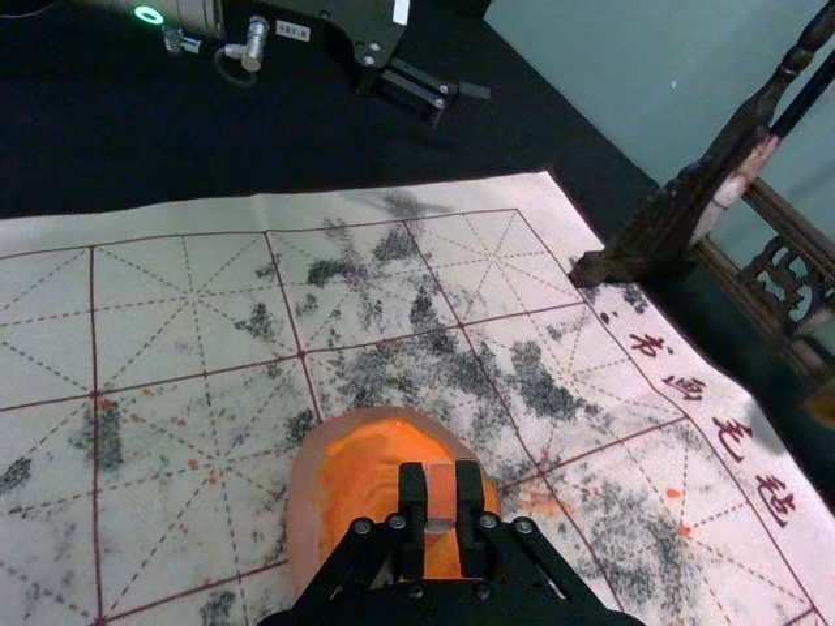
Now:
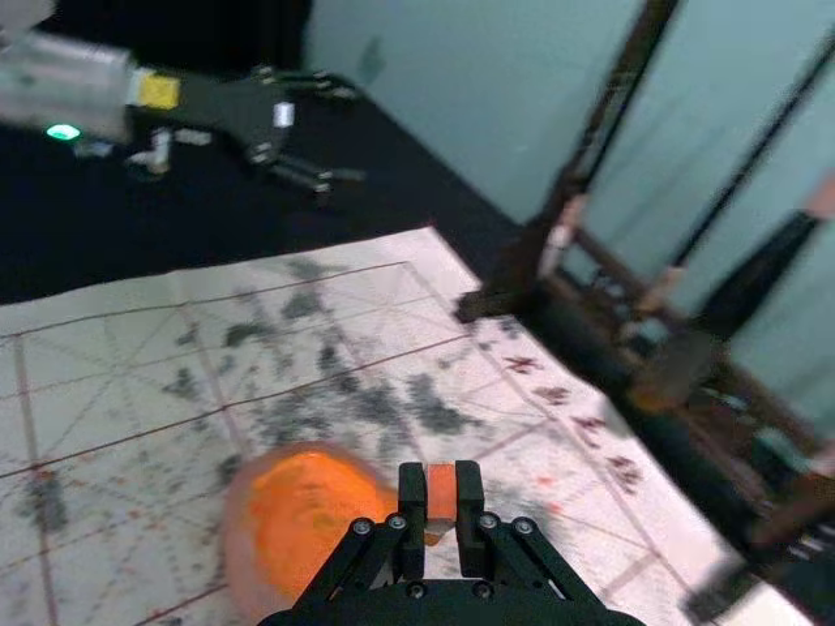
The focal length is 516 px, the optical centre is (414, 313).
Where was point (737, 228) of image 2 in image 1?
out of view
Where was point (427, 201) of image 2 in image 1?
[548, 143]
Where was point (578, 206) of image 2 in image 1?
[766, 152]
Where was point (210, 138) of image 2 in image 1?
[310, 35]
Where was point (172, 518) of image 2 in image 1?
[234, 474]
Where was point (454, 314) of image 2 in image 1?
[570, 276]
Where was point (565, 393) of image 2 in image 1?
[702, 386]
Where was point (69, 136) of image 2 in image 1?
[158, 19]
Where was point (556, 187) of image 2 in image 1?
[735, 124]
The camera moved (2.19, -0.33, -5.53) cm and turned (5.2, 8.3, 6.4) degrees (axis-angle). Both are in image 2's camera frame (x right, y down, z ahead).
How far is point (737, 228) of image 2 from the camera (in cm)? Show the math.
In image 1: out of view, so can't triangulate
Estimated depth ≈ 38.9 cm
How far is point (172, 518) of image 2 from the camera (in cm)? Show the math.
In image 1: (234, 474)
Lens distortion: small
With the camera's turn undone = (234, 474) rotated by (-5.2, -8.3, -6.4) degrees = (161, 565)
Parallax in y = 565 - 518 = 47 px
Pixels from centre = 565 - 313 = 252 px
Depth = (focal length × move down - pixels from centre × move ahead) / parallax = (516 × (-0.33) - 252 × (-5.53)) / 47 = (-170.28 - (-1393.56)) / 47 = 1223.28 / 47 = 26.0 cm
